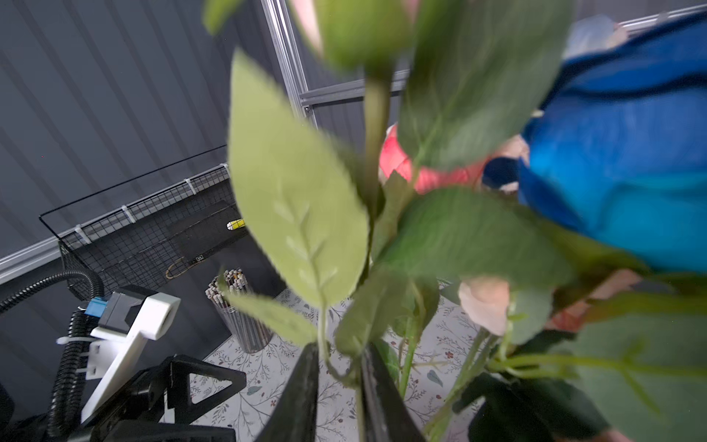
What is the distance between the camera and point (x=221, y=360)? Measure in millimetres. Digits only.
618

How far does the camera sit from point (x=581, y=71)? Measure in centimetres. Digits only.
6.3

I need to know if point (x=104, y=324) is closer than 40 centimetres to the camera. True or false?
True

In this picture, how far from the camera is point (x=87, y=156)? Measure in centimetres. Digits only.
46.4

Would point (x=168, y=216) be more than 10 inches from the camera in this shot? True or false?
True

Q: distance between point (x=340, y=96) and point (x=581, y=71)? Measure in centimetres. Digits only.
62.0

